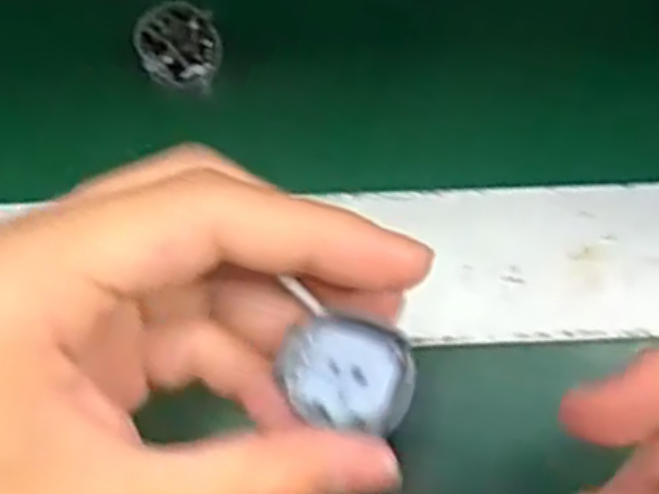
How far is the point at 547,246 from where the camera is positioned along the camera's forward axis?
12.06 inches

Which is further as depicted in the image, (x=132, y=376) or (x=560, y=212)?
(x=560, y=212)

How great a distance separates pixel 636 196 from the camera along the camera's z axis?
311mm

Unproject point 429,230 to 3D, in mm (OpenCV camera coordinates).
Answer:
(31, -5, 309)

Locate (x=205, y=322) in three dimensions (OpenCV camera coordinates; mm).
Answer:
(-27, 17, 218)

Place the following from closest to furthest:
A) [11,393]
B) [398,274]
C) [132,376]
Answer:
[11,393], [398,274], [132,376]

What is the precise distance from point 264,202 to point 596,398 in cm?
7.3

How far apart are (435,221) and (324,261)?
13.1 centimetres

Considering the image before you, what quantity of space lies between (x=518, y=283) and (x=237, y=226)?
0.147 m

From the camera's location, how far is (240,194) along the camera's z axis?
0.595 feet

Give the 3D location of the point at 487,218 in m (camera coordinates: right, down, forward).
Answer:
(0.049, -0.009, 0.309)

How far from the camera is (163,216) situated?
0.575 ft

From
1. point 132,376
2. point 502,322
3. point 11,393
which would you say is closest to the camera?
point 11,393

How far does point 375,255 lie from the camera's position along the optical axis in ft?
0.611

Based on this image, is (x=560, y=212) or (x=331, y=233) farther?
(x=560, y=212)

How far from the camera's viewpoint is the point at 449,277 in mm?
306

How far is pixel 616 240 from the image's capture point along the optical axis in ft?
1.004

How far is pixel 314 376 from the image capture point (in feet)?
0.677

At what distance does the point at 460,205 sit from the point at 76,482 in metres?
0.171

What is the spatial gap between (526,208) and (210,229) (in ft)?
0.510

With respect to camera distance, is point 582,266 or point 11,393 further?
point 582,266

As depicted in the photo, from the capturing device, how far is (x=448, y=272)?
0.307m

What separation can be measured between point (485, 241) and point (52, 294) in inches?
6.65
